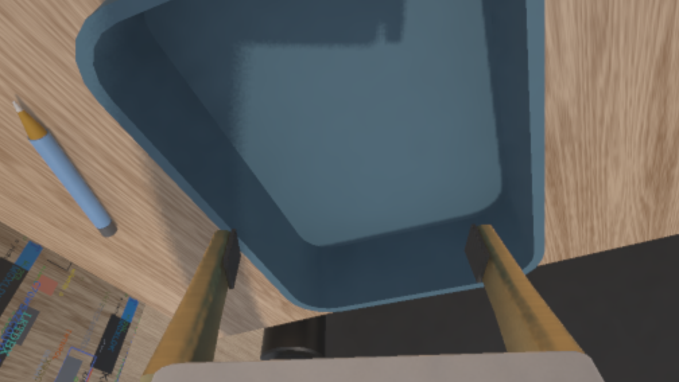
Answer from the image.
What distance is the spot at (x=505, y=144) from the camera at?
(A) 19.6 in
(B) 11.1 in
(B) 11.1 in
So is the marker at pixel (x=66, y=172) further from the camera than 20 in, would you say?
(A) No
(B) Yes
(A) No
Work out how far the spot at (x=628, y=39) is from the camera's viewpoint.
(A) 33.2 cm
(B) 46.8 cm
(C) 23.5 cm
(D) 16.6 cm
(C) 23.5 cm
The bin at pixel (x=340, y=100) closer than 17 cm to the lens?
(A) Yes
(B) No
(B) No
